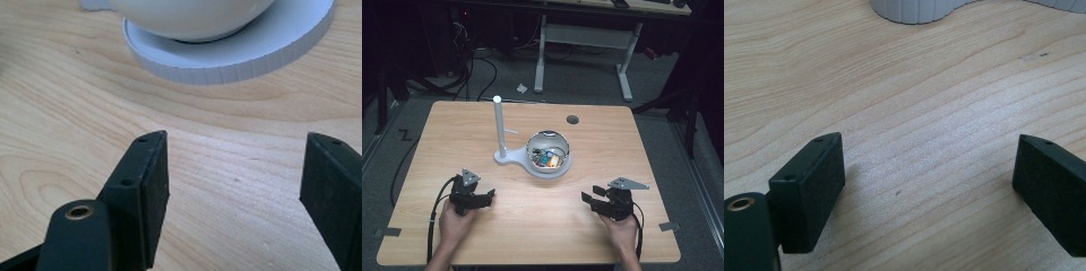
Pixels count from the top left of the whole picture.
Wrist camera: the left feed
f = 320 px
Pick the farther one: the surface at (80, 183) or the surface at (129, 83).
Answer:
the surface at (129, 83)
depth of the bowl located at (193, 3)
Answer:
176 millimetres
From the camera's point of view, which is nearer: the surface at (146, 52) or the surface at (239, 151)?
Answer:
the surface at (239, 151)
